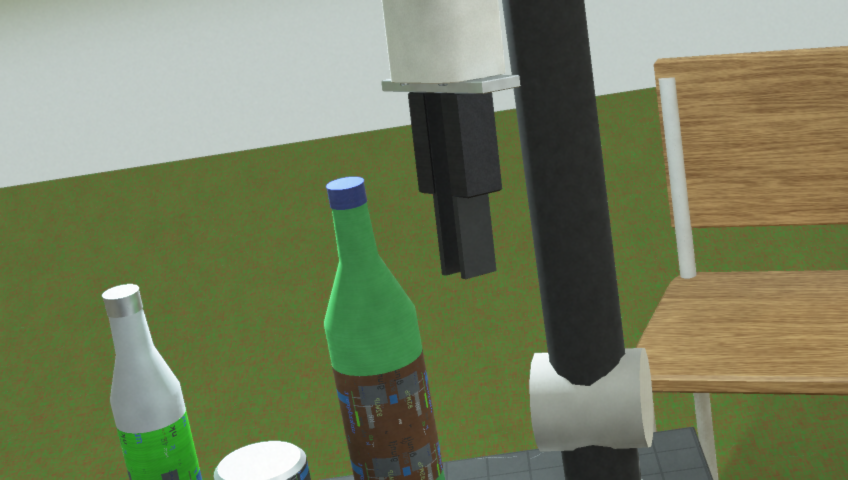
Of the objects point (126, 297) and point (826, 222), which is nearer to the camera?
point (126, 297)

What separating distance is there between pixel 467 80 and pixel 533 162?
0.354 meters

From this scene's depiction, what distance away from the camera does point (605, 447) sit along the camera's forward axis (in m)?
1.165

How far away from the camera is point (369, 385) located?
1241mm

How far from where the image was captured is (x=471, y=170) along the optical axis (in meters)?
0.781

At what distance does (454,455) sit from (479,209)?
8.034 ft

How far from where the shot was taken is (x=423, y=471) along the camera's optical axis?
4.184ft

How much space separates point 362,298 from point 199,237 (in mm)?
3678

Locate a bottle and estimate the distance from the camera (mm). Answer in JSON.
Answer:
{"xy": [146, 397], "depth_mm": 1280}

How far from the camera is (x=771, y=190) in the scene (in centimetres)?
259.8

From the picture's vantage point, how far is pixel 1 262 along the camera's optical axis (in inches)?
194.03

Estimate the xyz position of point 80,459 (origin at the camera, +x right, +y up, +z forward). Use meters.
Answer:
(-0.774, -0.494, 3.472)

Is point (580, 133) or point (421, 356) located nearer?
point (580, 133)

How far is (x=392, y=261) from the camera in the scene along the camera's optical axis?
14.307ft

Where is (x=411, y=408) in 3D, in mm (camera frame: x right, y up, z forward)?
(-10, -137, 1255)

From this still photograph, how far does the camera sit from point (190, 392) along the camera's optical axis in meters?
3.725

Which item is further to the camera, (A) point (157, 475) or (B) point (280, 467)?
(A) point (157, 475)

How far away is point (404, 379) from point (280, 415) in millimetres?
2316
